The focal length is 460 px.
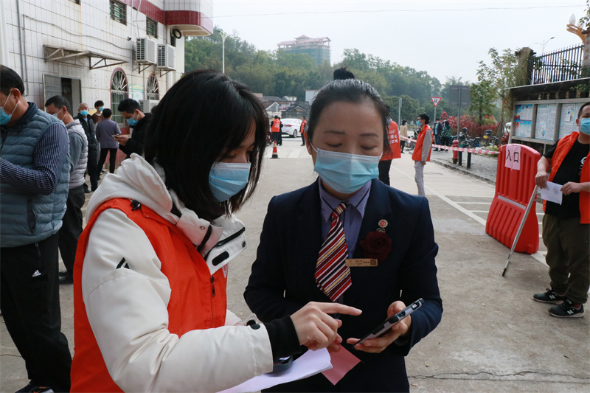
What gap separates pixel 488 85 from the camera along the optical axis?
2170cm

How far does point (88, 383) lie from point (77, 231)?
3.89m

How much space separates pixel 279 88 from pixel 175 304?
7123 cm

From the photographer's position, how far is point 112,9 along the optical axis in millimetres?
13219

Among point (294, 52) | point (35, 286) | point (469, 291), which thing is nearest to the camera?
point (35, 286)

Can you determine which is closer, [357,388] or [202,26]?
[357,388]

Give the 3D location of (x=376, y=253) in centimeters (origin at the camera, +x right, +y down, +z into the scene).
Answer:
(27, 19, 157)

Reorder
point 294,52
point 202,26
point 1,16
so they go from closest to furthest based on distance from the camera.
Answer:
point 1,16 → point 202,26 → point 294,52

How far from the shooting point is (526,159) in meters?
5.89

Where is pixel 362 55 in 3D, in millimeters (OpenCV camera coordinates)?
(8246, -17213, 56812)

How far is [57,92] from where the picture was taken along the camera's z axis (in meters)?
10.4

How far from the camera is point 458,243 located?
6414mm

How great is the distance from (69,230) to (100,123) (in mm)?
6675

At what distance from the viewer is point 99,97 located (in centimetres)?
1242

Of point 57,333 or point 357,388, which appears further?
point 57,333

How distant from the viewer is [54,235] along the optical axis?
9.55ft

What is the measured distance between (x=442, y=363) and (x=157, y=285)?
9.37 ft

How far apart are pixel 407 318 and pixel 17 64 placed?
975 cm

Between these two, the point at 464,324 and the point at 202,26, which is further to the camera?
the point at 202,26

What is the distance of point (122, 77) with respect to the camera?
46.2 ft

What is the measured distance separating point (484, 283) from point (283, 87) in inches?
2668

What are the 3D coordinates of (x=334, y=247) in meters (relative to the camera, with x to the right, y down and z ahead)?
(0.14, 0.18, 1.61)

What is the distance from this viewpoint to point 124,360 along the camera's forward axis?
96 centimetres
